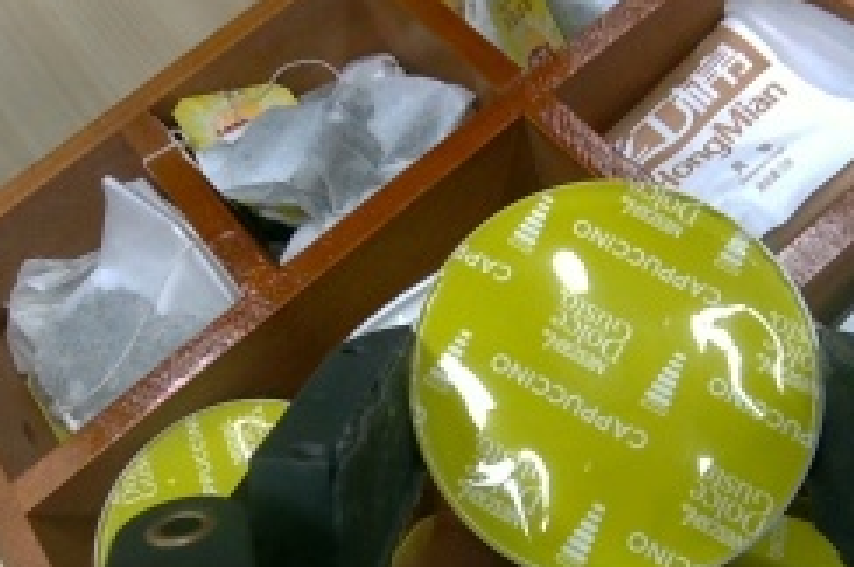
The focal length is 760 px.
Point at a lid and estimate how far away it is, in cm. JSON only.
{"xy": [621, 400], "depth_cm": 8.2}
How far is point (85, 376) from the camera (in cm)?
16.0
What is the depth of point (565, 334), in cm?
8.5
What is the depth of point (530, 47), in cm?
17.9
